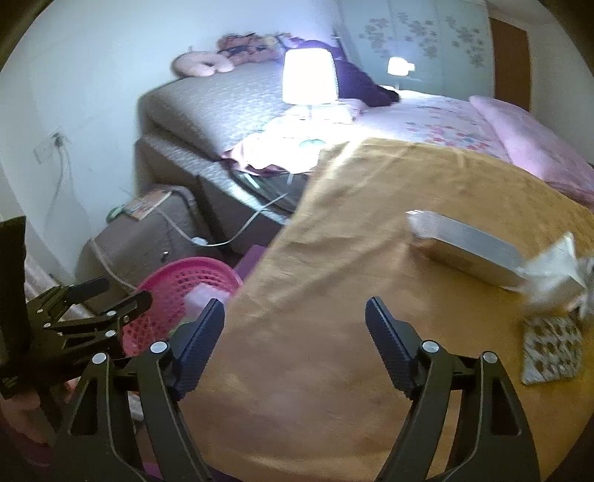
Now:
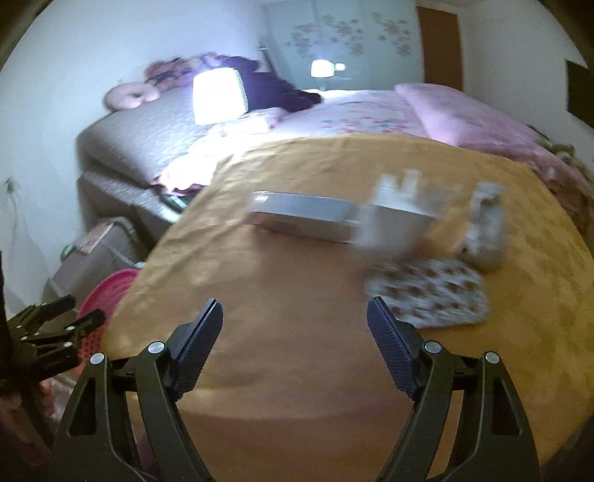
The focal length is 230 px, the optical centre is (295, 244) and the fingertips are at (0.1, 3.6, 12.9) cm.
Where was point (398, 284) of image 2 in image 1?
[542, 340]
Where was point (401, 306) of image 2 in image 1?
[542, 361]
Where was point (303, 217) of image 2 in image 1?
[483, 257]
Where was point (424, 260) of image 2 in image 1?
[556, 318]
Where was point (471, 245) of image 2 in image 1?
[582, 307]
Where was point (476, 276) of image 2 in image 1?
[579, 336]
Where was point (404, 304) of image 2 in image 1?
[544, 358]
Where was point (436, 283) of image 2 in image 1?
[562, 341]
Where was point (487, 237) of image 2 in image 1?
[590, 301]
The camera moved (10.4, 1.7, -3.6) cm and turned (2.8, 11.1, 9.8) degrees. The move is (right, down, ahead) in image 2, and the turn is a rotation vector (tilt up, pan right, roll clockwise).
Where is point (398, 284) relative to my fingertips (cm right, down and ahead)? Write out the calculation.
Match in image 1: (542, 340)
Lens distortion: too large to triangulate
Depth by eye ≈ 14.7 cm
Right of the camera ≈ 7.2 cm
Down from the camera ≈ 2.8 cm
Offset = (right, down, depth) - fingertips = (7.2, 2.8, 14.7) - (0.1, 3.6, 12.9) = (7.1, -0.8, 1.8) cm
Between the fingers? no
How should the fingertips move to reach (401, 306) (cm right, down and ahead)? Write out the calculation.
Match in image 1: (542, 361)
Lens distortion: too large to triangulate
Depth by eye ≈ 13.6 cm
Right of the camera ≈ 7.0 cm
Down from the camera ≈ 4.2 cm
Offset = (right, down, depth) - fingertips = (7.0, 4.2, 13.6) - (0.1, 3.6, 12.9) = (6.9, 0.6, 0.7) cm
Between the fingers? no
